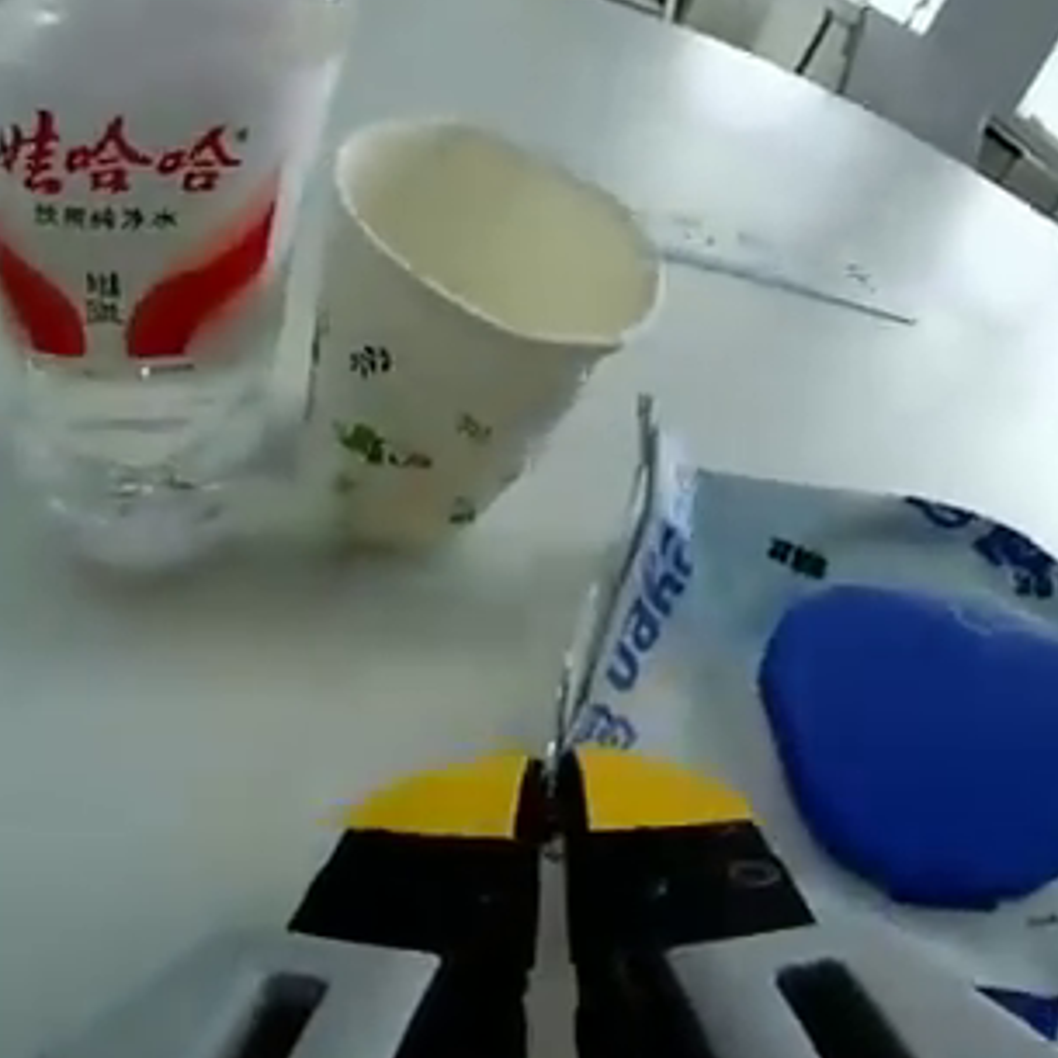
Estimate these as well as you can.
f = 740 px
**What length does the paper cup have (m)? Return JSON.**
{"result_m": 0.089}

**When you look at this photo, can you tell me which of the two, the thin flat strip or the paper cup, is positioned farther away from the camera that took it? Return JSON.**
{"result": "thin flat strip"}

